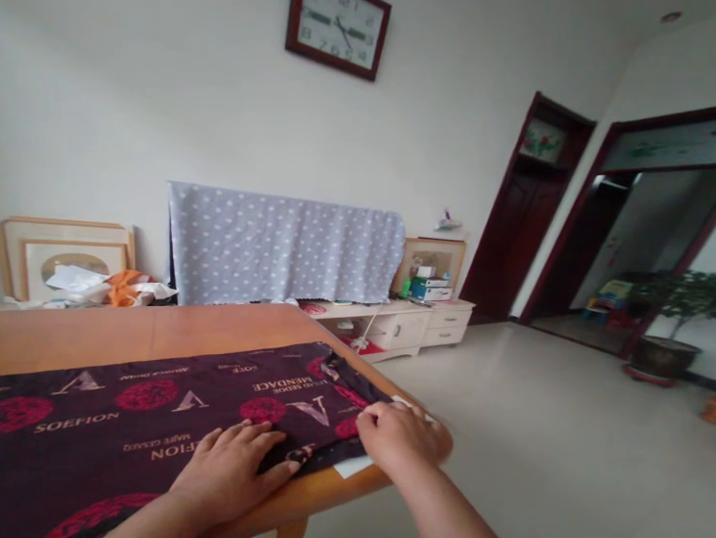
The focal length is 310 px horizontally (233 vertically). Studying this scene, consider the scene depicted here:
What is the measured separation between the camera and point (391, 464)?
33.3cm

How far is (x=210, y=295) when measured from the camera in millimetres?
1523

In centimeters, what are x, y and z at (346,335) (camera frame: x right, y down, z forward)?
(-8.6, 61.2, 211.7)

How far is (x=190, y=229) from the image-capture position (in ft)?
4.375

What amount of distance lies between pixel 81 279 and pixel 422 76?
236.2 cm

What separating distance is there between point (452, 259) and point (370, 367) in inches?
91.36

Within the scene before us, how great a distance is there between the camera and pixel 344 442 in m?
0.418

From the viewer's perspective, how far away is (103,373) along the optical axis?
50.2 centimetres

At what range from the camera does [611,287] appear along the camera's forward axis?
15.279ft

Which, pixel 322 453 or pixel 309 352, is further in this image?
pixel 309 352

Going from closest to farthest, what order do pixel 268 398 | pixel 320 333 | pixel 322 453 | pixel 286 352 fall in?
pixel 322 453
pixel 268 398
pixel 286 352
pixel 320 333

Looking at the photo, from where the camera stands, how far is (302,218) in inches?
64.22

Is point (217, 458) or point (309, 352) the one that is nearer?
point (217, 458)

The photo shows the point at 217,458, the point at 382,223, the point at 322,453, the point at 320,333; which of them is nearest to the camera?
the point at 217,458

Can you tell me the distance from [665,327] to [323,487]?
3299 millimetres

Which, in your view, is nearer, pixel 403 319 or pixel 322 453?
pixel 322 453

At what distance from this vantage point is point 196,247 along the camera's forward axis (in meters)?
1.374

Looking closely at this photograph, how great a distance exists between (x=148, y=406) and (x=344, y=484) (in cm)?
32.6

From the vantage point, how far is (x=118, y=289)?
1.269 metres

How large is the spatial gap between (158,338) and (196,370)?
204 mm

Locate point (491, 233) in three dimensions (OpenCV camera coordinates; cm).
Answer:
(124.5, -42.7, 320.5)

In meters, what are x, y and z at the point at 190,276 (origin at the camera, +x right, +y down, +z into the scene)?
(-0.799, 0.044, 1.398)

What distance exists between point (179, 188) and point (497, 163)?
91.92 inches
